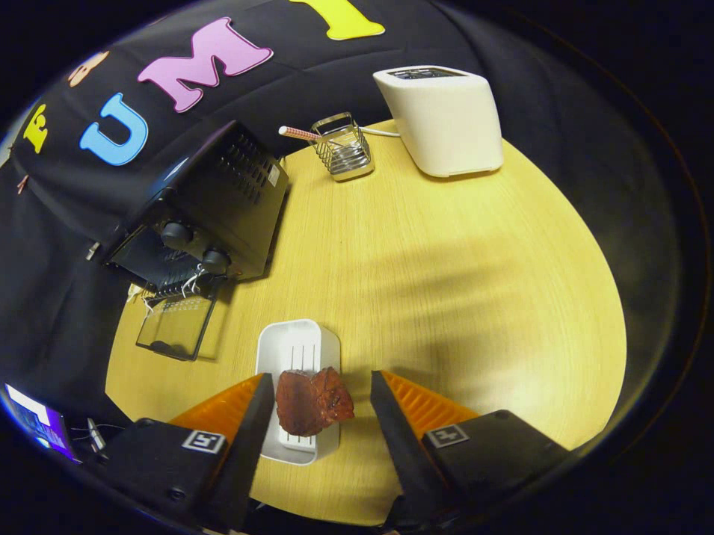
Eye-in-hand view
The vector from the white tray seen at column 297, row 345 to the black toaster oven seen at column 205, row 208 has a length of 8 in.
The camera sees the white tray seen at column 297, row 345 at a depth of 10 in.
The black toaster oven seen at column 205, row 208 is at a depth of 9 in.
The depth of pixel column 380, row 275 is 11 in.
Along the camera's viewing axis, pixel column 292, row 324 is 9 in out.
